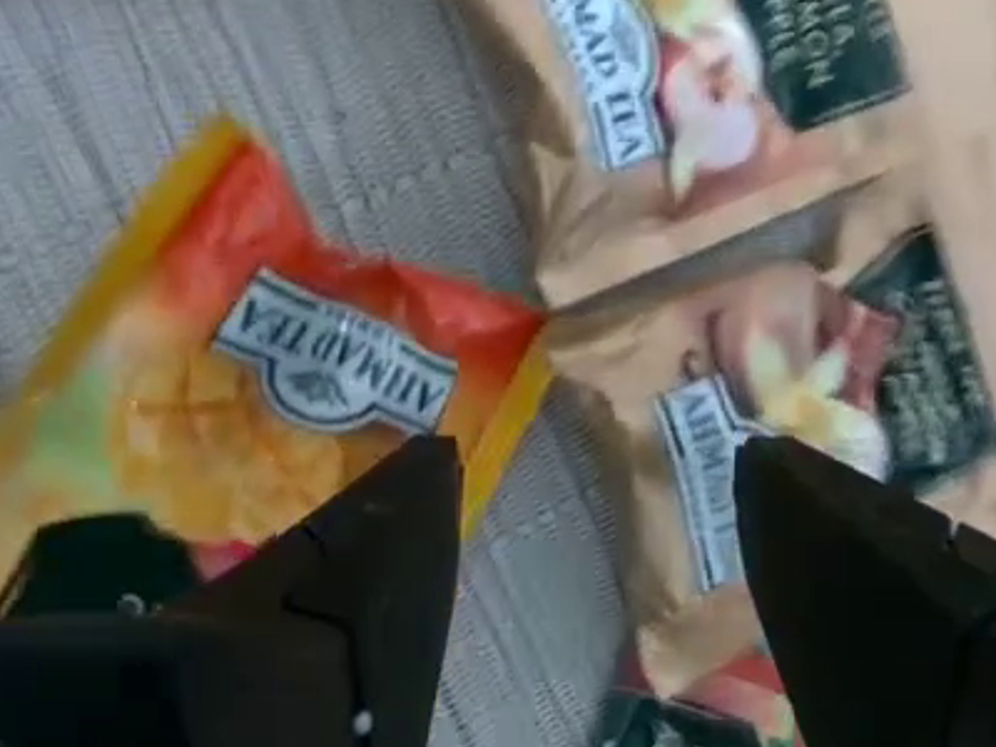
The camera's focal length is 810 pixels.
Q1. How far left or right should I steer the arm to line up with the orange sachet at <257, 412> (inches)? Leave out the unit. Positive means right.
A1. -1.8

